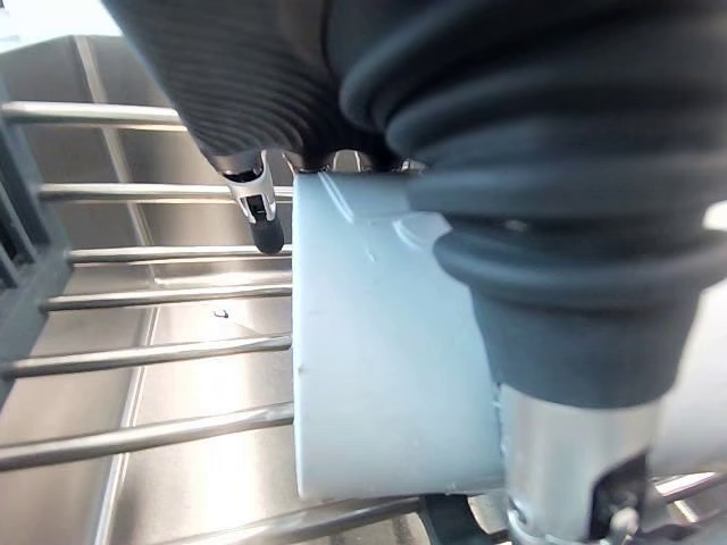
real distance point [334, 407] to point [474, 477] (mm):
36
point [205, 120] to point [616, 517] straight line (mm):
124
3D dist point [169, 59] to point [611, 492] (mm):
117
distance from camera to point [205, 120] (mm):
85
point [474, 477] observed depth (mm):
76
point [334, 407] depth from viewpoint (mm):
69
